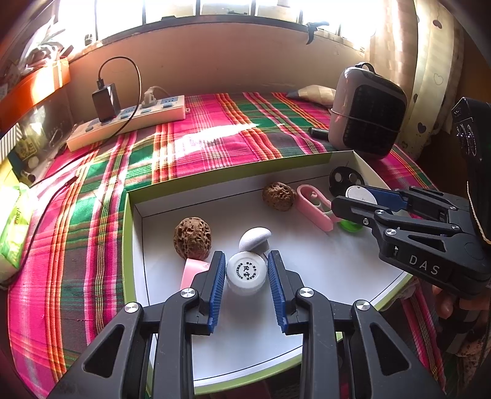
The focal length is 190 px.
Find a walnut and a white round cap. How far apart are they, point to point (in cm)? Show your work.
Walnut: pixel (191, 233), depth ≈ 12.1 cm
White round cap: pixel (246, 268), depth ≈ 11.6 cm
Difference across the image ≈ 4.2 cm
Depth difference = 12.1 - 11.6 = 0.5 cm
Distance = sqrt(difference across the image^2 + depth difference^2) = sqrt(4.2^2 + 0.5^2) = 4.2 cm
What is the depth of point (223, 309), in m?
0.115
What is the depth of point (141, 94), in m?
0.371
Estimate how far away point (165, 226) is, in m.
0.153
